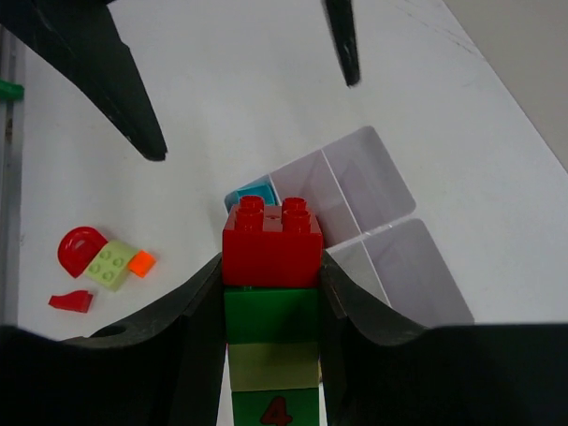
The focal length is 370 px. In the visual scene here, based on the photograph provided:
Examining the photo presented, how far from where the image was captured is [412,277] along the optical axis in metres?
0.325

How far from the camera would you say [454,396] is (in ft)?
0.106

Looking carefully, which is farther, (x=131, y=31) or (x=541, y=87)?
(x=131, y=31)

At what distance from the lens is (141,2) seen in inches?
23.22

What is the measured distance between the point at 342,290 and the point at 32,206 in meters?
0.432

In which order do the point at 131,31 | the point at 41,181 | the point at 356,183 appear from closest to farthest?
the point at 356,183 → the point at 41,181 → the point at 131,31

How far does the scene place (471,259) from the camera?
1.429 feet

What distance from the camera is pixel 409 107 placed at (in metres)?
0.539

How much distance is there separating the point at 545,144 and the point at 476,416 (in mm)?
632

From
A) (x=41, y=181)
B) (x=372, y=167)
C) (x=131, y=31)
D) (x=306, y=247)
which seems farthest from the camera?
(x=131, y=31)

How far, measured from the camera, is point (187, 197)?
1.431ft

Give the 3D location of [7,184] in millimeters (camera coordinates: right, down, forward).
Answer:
(-319, -33, 426)

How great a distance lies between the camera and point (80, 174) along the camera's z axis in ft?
1.430

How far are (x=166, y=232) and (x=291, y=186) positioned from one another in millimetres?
150

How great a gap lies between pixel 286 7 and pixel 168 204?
41.1 cm

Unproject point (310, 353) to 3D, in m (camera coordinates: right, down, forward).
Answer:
(0.009, 0.050, 0.130)

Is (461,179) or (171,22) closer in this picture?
(461,179)

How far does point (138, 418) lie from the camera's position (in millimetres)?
61

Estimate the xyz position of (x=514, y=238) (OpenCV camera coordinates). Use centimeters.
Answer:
(28.7, 3.1, 45.4)

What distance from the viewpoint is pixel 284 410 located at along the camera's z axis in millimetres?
136

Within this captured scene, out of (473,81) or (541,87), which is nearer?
(541,87)

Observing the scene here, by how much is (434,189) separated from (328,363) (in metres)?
0.427

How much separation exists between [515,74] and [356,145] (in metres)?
0.375
